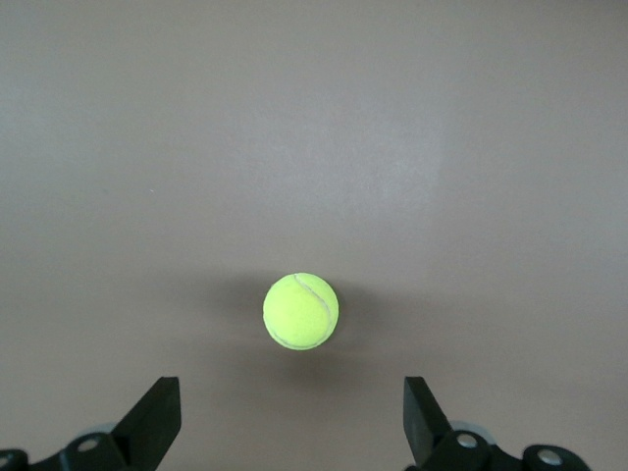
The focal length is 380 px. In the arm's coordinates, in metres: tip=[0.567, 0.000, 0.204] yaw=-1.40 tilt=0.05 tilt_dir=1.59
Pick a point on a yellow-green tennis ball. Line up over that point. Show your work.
Yellow-green tennis ball: at (299, 303)
Going straight down, the gripper lands at: (314, 296)
Gap right in the picture: about -0.013 m
Gap up in the picture: about -0.006 m
Picture right, in the arm's axes = (cos(yaw), sin(yaw)) = (cos(-1.40), sin(-1.40)) = (0.170, -0.985)
Picture up, in the arm's axes = (-sin(yaw), cos(yaw)) = (0.985, 0.170)
Move = gap right * picture right + gap up * picture up = -0.013 * (0.170, -0.985) + (-0.006) * (0.985, 0.170) = (-0.008, 0.012) m
Target = tip + move = (0.567, 0.000) + (-0.008, 0.012) = (0.559, 0.012) m
Length of the move = sqrt((-0.008)^2 + 0.012^2) = 0.014 m
Lined up to begin with (within 0.02 m)? 0.014 < 0.02, so yes
